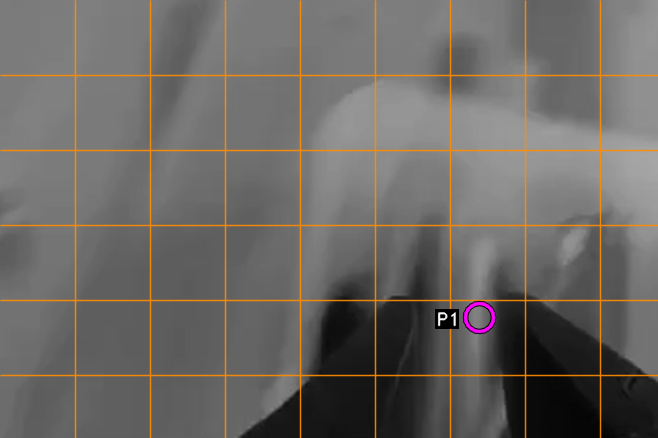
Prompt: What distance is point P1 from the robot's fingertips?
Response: 0.097 meters

